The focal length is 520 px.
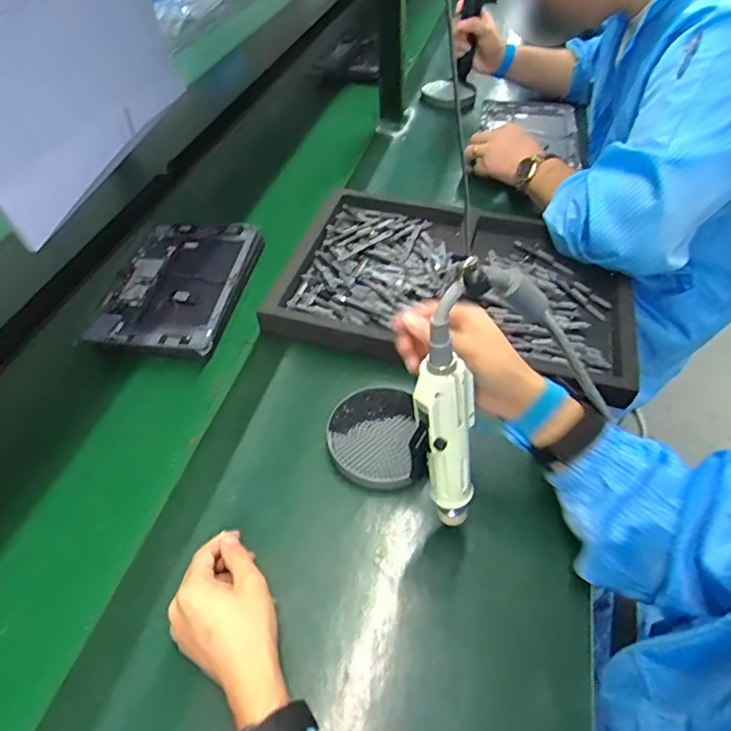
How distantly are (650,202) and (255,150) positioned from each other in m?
1.48

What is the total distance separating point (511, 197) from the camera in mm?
846

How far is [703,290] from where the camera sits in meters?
0.81

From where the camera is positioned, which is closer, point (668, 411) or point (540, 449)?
point (540, 449)

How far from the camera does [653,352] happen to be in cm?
89.3

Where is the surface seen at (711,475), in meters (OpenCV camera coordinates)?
(0.247, 0.079, 0.372)

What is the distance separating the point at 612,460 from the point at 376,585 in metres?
0.22

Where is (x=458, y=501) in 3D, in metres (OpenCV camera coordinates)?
(0.076, 0.110, 0.423)

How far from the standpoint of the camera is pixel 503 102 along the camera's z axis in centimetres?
101.6

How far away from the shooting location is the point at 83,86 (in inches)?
26.79

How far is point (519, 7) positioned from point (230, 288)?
138.9 centimetres

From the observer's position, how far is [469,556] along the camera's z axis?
462 millimetres

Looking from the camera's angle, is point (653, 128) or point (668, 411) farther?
point (668, 411)

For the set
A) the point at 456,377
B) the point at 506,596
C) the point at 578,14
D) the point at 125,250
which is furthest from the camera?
the point at 578,14

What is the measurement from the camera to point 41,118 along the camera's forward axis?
2.068 ft

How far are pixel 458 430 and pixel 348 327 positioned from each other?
26.4 cm

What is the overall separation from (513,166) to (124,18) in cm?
59.3

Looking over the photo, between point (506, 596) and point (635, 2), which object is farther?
point (635, 2)

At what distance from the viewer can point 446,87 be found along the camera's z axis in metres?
1.14

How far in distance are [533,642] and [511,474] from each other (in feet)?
0.52

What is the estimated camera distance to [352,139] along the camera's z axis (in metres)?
1.01

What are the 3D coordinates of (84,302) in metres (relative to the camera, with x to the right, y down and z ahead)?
(-0.370, -0.083, 0.686)

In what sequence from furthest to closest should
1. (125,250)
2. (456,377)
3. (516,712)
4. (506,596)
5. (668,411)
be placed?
(668,411), (125,250), (506,596), (516,712), (456,377)
